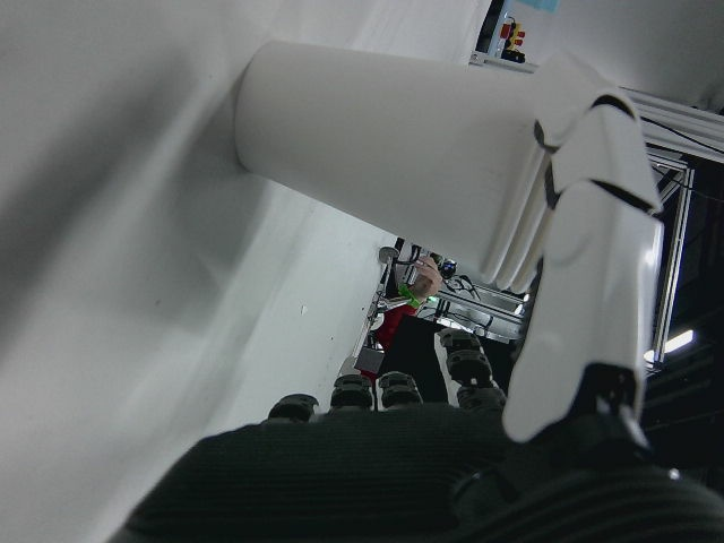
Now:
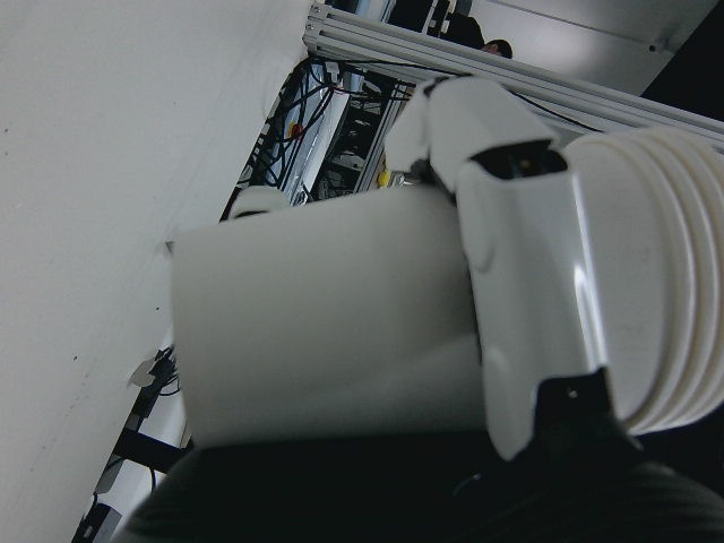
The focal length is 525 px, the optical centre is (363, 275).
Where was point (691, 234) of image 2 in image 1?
out of view
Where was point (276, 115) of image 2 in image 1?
hidden
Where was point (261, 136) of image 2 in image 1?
hidden
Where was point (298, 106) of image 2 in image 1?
hidden
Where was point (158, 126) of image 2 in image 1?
hidden
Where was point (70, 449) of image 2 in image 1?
hidden
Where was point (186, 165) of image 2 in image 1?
hidden
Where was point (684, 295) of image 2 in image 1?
out of view
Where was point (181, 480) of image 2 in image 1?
on the gripper
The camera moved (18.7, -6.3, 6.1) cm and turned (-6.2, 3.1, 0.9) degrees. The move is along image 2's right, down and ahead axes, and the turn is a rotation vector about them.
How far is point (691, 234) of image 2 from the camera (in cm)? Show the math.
Match in image 1: out of view, so can't triangulate
Estimated depth: about 9.7 cm
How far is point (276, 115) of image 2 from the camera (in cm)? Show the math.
Match in image 1: hidden, so can't triangulate
Estimated depth: about 78.5 cm
